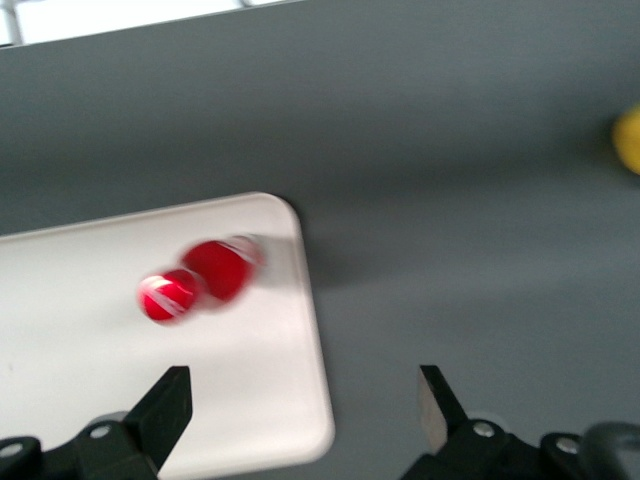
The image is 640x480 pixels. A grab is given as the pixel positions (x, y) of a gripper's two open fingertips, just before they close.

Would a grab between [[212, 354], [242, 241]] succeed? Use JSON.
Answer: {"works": false, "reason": "slips"}

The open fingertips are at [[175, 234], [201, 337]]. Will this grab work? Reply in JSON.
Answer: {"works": true}

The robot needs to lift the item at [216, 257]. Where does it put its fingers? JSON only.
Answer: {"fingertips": [[193, 241], [207, 326]]}

